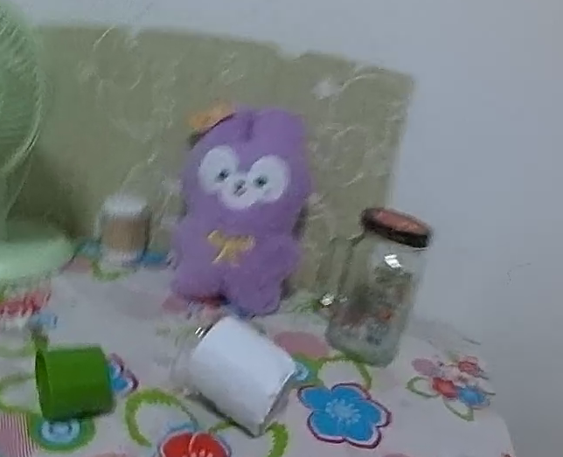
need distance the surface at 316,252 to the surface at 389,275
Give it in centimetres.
16.4cm

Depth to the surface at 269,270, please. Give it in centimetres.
56.6cm

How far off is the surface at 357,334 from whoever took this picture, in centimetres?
52.7cm

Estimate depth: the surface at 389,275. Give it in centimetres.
51.1cm

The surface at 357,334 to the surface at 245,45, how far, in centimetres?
33.9cm

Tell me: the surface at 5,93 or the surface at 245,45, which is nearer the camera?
the surface at 5,93

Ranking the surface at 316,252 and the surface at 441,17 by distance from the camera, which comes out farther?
the surface at 316,252

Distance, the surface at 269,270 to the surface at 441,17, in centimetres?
35.9cm

